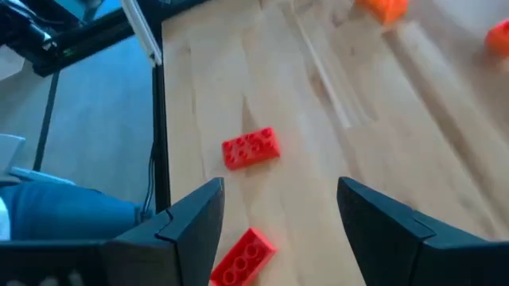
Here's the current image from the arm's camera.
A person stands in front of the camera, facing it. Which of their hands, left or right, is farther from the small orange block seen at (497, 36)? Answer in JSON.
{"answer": "right"}
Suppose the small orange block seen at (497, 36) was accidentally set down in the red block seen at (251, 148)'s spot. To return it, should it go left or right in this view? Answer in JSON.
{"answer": "right"}
